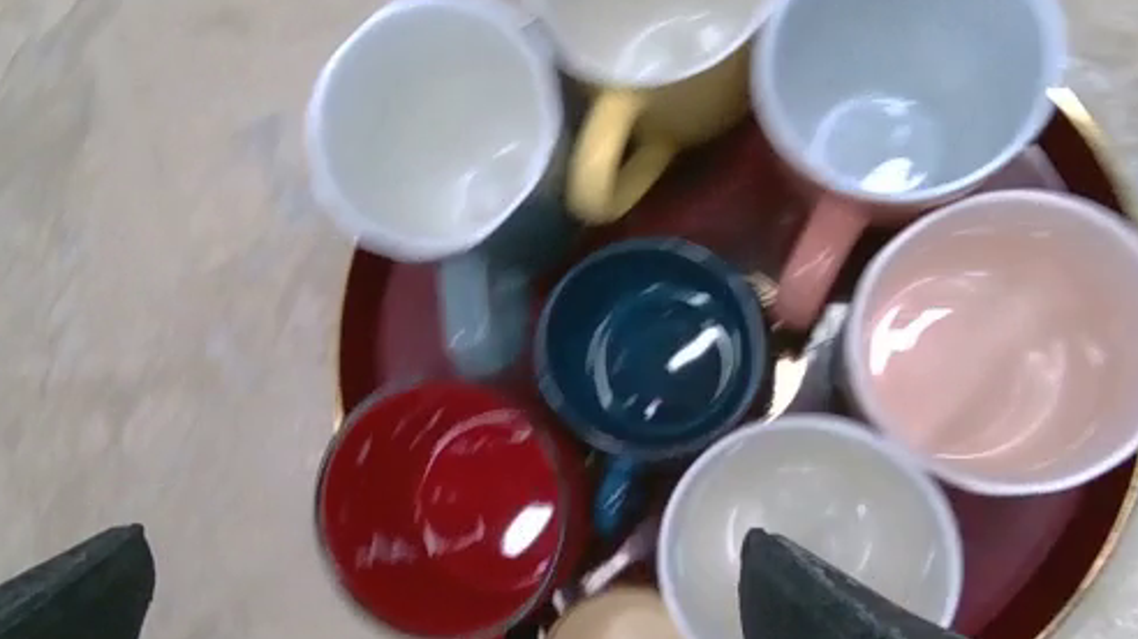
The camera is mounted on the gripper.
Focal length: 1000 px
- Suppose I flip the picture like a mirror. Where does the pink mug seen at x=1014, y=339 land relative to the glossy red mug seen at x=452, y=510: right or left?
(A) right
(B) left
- B
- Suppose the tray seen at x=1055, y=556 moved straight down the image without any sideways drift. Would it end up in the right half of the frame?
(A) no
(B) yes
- B
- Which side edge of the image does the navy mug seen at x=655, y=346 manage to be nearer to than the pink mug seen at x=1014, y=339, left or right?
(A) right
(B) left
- B
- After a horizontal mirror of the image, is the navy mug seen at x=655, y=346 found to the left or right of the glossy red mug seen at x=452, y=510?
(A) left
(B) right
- A
